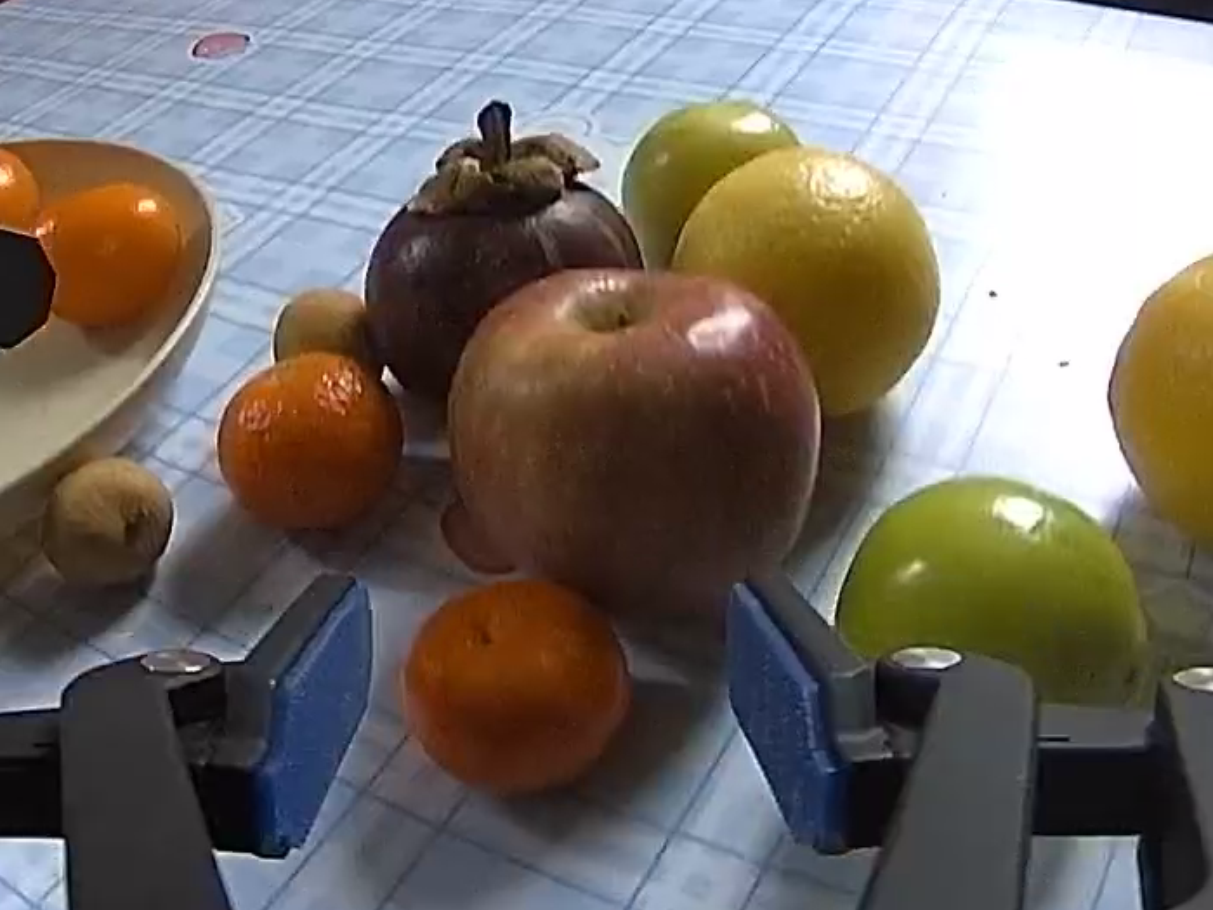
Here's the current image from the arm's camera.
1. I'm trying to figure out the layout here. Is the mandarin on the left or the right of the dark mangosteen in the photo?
left
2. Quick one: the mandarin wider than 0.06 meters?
nope
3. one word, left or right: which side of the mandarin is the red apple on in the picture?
right
